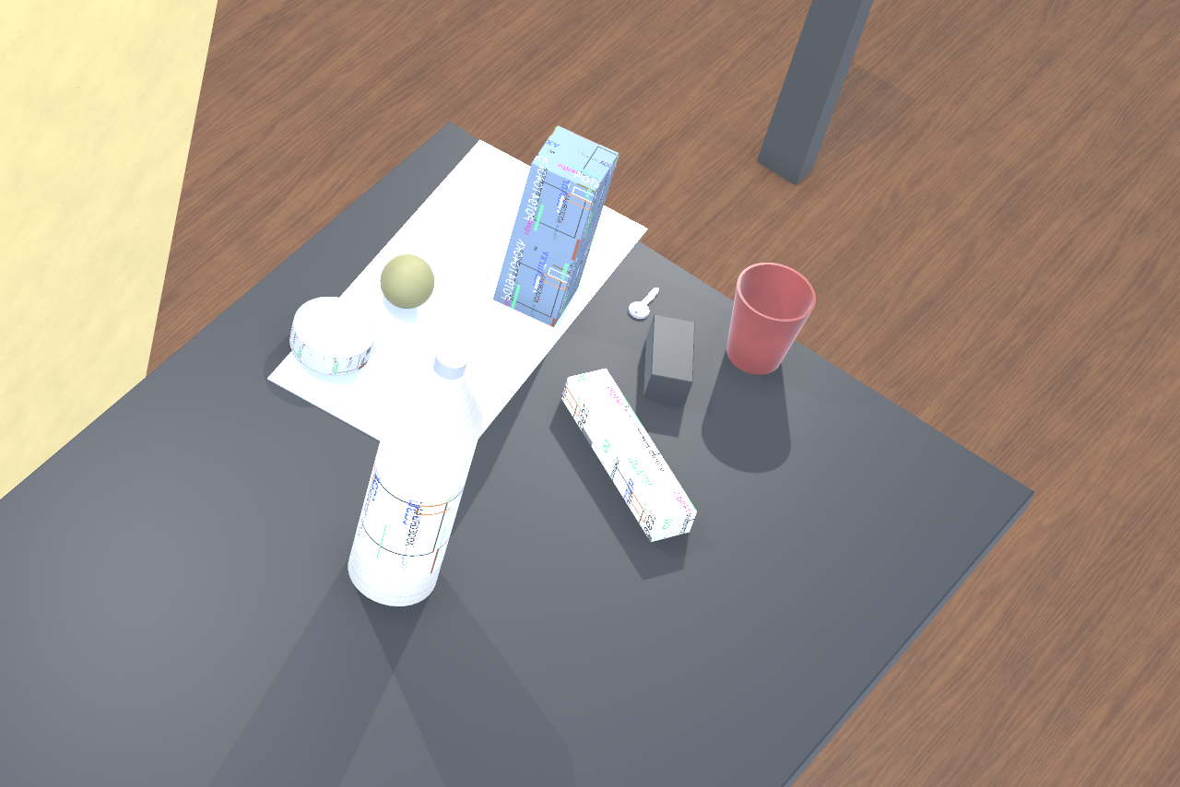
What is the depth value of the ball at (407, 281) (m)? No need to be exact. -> 3.8 metres
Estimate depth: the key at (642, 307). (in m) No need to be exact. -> 3.9 metres
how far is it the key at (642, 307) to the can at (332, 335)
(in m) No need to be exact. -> 0.4 metres
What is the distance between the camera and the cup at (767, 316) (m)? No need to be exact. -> 3.8 metres
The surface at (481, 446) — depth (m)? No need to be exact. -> 3.7 metres
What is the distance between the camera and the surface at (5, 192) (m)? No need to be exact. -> 4.0 metres
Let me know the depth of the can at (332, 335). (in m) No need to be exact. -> 3.7 metres
